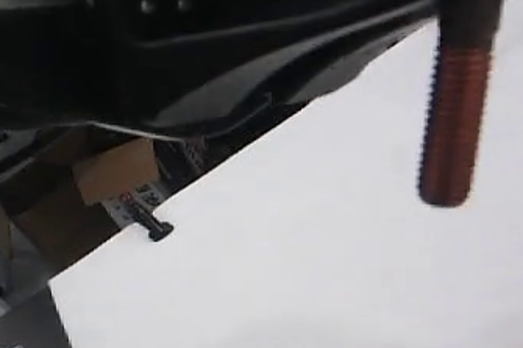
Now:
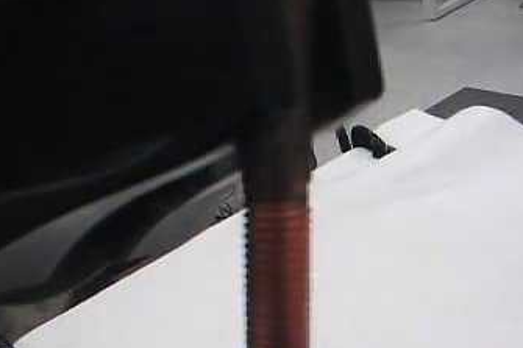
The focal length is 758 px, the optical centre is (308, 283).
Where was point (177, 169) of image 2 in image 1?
moved
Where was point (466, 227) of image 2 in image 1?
out of view
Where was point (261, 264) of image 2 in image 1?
moved
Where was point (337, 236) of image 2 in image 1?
hidden
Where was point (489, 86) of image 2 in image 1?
out of view
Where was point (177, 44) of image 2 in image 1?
out of view
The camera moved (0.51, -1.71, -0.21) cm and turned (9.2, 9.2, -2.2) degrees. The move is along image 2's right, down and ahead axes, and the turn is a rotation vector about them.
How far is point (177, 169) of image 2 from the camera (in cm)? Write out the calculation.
Match in image 1: it moved, so can't triangulate
Depth: about 10.9 cm
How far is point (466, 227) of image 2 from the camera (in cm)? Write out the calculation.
Match in image 1: out of view, so can't triangulate
Depth: about 62.3 cm
